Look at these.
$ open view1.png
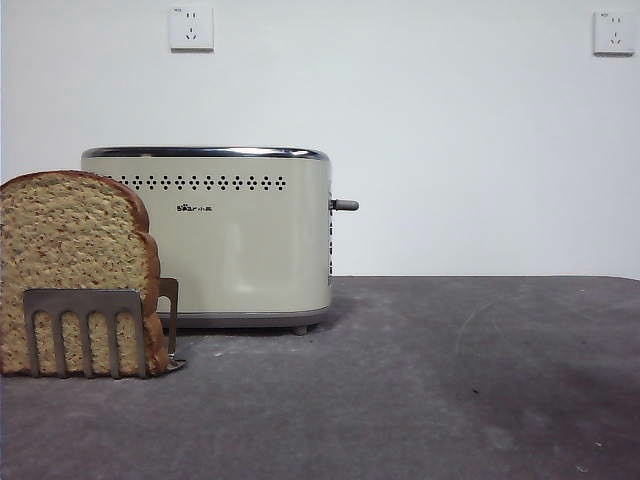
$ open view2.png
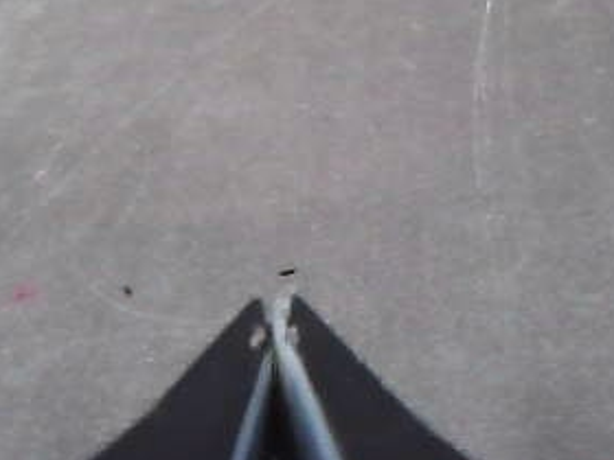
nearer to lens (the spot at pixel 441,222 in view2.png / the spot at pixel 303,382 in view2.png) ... the spot at pixel 303,382 in view2.png
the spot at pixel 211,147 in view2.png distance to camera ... 370 millimeters
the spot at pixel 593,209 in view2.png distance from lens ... 310 millimeters
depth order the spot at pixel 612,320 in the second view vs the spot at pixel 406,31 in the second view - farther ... the spot at pixel 406,31 in the second view
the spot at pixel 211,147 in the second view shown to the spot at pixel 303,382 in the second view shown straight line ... 271 millimeters
